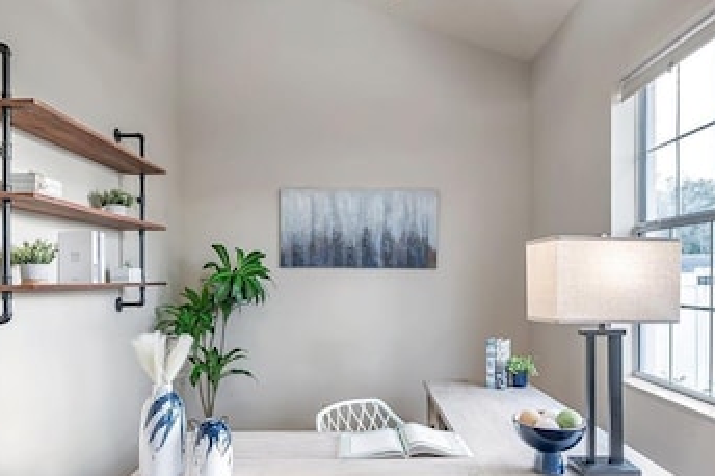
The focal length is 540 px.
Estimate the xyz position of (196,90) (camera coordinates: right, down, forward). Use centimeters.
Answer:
(-116, -105, 403)

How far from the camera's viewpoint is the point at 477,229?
13.0ft

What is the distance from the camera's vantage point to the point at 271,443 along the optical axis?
1740mm

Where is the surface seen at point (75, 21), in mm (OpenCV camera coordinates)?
(-1306, -994, 2617)

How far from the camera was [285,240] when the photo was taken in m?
3.94

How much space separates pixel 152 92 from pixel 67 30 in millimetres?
968

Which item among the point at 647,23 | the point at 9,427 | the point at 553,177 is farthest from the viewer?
the point at 553,177

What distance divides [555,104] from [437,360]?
1.92 m

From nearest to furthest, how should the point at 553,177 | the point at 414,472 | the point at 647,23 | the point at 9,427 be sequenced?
the point at 414,472 → the point at 9,427 → the point at 647,23 → the point at 553,177

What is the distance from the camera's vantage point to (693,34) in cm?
212

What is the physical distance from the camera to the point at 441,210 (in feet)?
13.0

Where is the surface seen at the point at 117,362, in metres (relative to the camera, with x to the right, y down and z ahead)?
(-1.30, 0.69, 2.93)

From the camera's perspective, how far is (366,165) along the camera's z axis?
13.1 feet

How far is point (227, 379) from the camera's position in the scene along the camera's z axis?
12.8 ft

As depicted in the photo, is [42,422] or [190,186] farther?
[190,186]

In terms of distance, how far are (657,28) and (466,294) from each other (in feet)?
6.94

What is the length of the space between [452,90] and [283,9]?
1.36m

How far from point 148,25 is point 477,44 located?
2233 mm

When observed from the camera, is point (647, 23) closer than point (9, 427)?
No

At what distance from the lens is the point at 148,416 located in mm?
1413

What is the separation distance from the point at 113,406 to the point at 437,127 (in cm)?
280

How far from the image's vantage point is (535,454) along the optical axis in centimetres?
167
